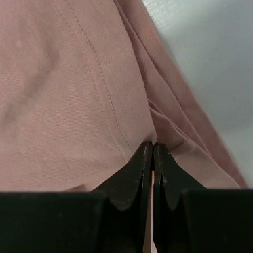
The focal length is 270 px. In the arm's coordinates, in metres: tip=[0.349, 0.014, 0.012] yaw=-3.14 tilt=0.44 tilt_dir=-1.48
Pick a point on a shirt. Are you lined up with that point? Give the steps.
Shirt: at (25, 85)
Where the gripper would land: (153, 140)
Gap right in the image ≈ -0.069 m
Gap up in the image ≈ 0.035 m
Image right, in the arm's axes = (cos(yaw), sin(yaw)) = (cos(-3.14), sin(-3.14)) = (-1.000, -0.002)
Image up, in the arm's axes = (-sin(yaw), cos(yaw)) = (0.002, -1.000)
Move = gap right · image right + gap up · image up = -0.069 · (-1.000, -0.002) + 0.035 · (0.002, -1.000) = (0.069, -0.035) m
Goal = tip + move = (0.349, 0.014) + (0.069, -0.035) = (0.418, -0.021) m
Length of the move = √(0.069² + (-0.035)²) = 0.077 m
Lined up (within 0.02 m)? 0.077 ≥ 0.02, so no
